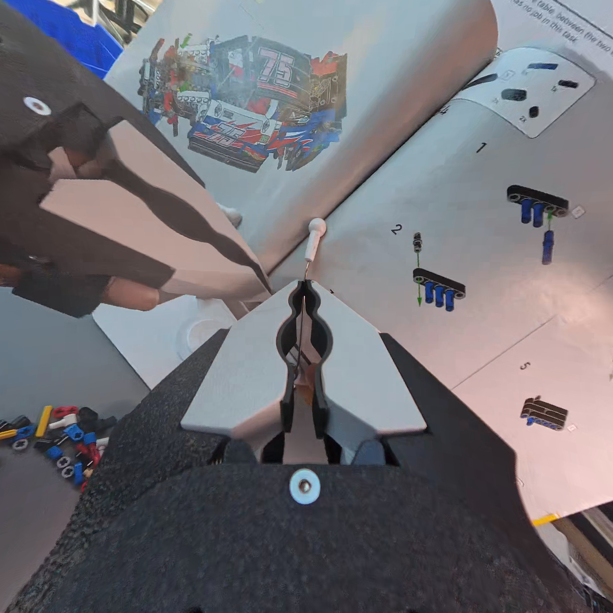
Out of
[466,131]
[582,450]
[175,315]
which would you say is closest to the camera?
[466,131]

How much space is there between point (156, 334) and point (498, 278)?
318 millimetres

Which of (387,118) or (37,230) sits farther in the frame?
(387,118)

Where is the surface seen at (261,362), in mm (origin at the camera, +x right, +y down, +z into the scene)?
(-14, 18, 82)

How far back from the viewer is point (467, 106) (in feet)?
0.42

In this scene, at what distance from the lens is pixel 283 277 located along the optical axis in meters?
0.16

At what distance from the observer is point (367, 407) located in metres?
0.07

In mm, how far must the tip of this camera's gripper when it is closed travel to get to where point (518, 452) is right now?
163

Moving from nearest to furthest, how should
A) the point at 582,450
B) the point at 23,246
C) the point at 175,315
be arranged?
the point at 23,246 < the point at 582,450 < the point at 175,315

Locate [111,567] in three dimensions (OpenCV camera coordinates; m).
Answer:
(-0.030, 0.041, 0.040)

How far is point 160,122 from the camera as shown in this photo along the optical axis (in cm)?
19.8

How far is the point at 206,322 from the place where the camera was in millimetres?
330

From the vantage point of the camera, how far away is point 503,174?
0.12 metres

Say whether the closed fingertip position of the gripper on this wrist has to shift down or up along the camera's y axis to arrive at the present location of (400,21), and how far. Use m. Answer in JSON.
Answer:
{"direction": "up", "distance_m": 0.136}

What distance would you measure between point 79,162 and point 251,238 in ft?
0.28

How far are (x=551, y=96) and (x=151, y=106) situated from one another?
255 millimetres

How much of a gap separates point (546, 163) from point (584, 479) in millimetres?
182

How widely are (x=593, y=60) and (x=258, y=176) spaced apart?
0.615 feet

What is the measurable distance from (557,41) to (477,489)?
0.22 meters

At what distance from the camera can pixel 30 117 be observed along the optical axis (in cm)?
7.8

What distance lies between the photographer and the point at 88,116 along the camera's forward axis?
97 mm

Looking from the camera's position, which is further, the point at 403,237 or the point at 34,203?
the point at 403,237

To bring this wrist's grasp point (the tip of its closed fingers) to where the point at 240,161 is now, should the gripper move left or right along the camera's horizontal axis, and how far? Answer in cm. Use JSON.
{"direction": "left", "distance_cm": 4.5}

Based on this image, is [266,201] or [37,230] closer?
[37,230]

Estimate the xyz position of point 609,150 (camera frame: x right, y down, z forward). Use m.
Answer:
(0.132, -0.068, 0.112)

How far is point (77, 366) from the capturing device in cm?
24.0

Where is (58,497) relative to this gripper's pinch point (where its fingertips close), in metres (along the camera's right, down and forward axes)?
(-0.180, 0.153, 0.035)
